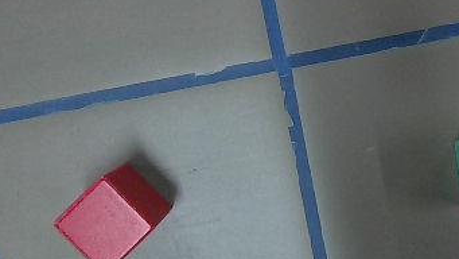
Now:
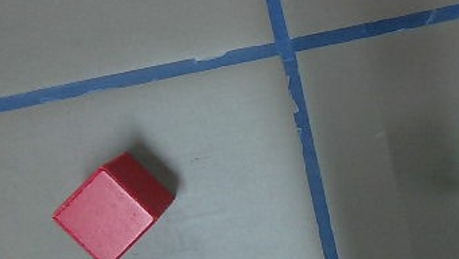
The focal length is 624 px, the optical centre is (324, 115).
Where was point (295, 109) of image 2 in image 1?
[290, 124]
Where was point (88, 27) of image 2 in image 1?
[91, 41]
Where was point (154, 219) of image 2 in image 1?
[151, 227]
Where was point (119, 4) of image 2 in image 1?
[121, 20]
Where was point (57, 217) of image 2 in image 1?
[58, 225]
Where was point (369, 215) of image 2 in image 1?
[360, 226]
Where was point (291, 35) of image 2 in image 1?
[288, 52]
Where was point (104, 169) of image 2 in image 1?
[104, 179]
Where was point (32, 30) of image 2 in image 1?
[38, 43]
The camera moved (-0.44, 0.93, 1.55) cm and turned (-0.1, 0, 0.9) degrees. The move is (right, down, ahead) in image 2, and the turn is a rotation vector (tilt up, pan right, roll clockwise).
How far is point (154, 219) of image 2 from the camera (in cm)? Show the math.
Same point in image 1: (151, 227)
Lens distortion: small
Corrected for the turn = (151, 227) rotated by (0.1, 0, -0.9) degrees = (153, 229)
Parallax in y = 229 - 219 = 10 px
Pixels from centre = 229 - 115 = 114 px
Depth = (focal length * move down - pixels from centre * move ahead) / parallax = (624 * 0.93 - 114 * 1.55) / 10 = (580.32 - 176.7) / 10 = 403.62 / 10 = 40.4 cm
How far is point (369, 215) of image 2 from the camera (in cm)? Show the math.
Same point in image 1: (360, 226)
Lens distortion: small
Corrected for the turn = (360, 226) rotated by (0.1, 0, -0.9) degrees = (362, 224)
Parallax in y = 224 - 215 = 9 px, too small to triangulate
Depth by eye ~ 44.8 cm
